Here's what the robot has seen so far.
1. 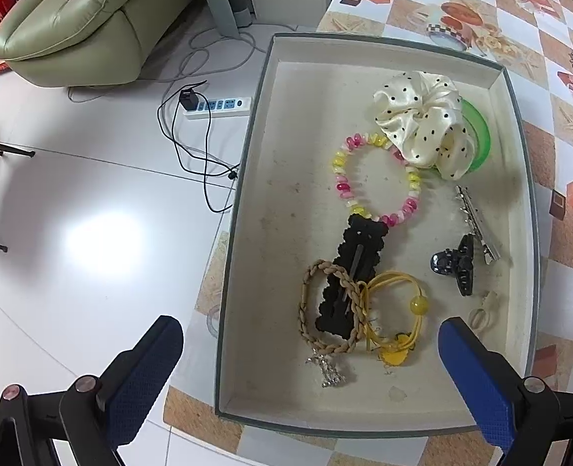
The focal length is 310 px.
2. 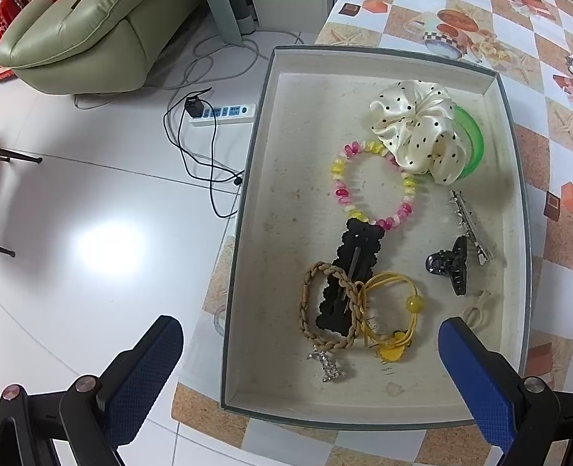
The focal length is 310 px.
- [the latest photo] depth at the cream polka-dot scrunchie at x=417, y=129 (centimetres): 18.1
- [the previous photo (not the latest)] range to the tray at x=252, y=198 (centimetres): 16.4
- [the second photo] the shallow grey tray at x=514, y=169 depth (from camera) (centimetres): 19.4
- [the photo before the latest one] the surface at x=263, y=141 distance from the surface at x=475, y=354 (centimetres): 14.9
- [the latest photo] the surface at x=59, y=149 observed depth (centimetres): 106.0
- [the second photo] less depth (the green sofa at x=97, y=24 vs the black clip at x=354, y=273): black clip
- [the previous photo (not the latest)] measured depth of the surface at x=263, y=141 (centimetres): 17.2
